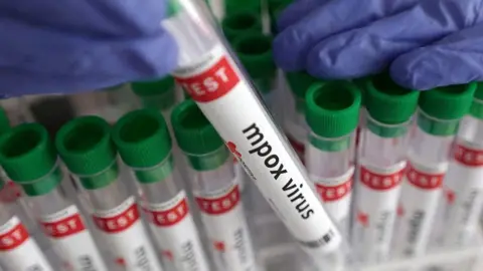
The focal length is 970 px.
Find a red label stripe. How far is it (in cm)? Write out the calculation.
Position in the image: (211, 81)
Edges: (186, 90), (235, 72)
Span in pixels = sqrt((235 - 186)^2 + (90 - 72)^2) = 52 px
Physical span: about 1.4 cm
Depth = focal length * physical span / span in pixels = 970 * 1.4 / 52 = 26.1 cm
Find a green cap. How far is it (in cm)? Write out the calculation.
Position in the image: (197, 137)
Edges: (178, 104), (215, 167)
Span in pixels = sqrt((215 - 178)^2 + (167 - 104)^2) = 73 px
Physical span: about 2.2 cm
Depth = focal length * physical span / span in pixels = 970 * 2.2 / 73 = 29.2 cm
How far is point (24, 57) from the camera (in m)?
0.241
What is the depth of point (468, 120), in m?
0.309
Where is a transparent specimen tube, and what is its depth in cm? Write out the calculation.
Position in the image: (381, 167)
Edges: (369, 263), (391, 80)
Span in pixels = sqrt((391 - 369)^2 + (263 - 80)^2) = 184 px
Physical span: about 6.0 cm
Depth = focal length * physical span / span in pixels = 970 * 6.0 / 184 = 31.6 cm
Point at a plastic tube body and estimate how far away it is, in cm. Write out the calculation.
Position in the image: (422, 187)
Edges: (408, 256), (436, 118)
Span in pixels = sqrt((436 - 408)^2 + (256 - 118)^2) = 141 px
Physical span: about 4.7 cm
Depth = focal length * physical span / span in pixels = 970 * 4.7 / 141 = 32.3 cm
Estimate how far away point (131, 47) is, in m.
0.238
